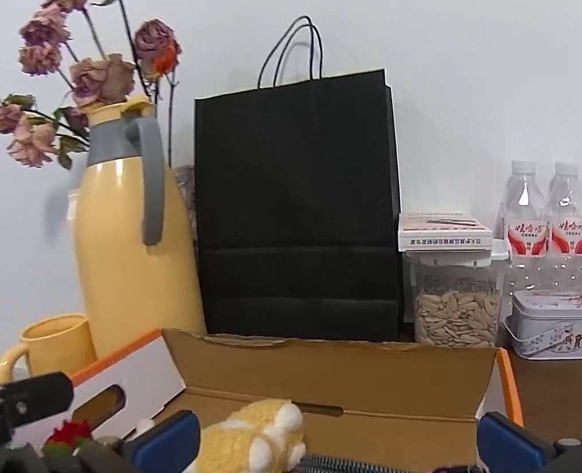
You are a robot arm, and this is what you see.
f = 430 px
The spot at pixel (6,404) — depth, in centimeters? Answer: roughly 12.9 centimeters
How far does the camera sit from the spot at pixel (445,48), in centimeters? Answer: roughly 52.1 centimeters
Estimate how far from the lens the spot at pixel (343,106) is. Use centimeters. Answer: roughly 46.6 centimeters
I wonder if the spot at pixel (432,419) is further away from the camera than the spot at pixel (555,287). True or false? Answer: false
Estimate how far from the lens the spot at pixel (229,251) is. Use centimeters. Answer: roughly 54.0 centimeters
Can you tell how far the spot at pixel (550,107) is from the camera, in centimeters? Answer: roughly 48.5 centimeters
